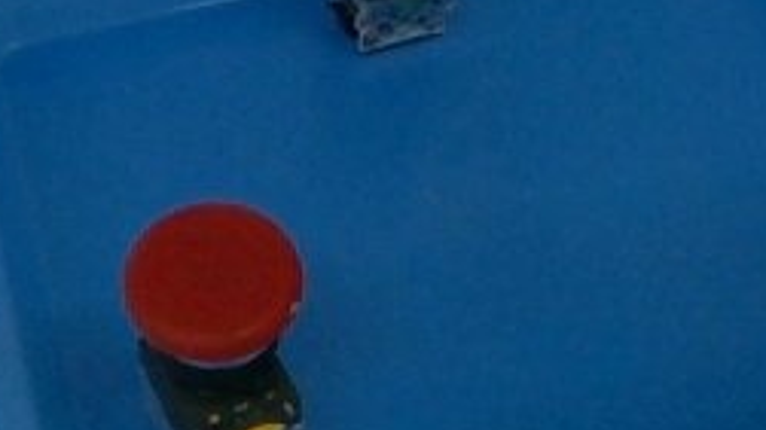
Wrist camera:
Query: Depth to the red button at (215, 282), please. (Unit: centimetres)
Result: It's 26.0 centimetres away.
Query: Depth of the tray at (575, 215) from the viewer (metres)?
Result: 0.367 metres, roughly.
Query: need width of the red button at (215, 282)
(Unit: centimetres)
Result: Just about 3.6 centimetres.
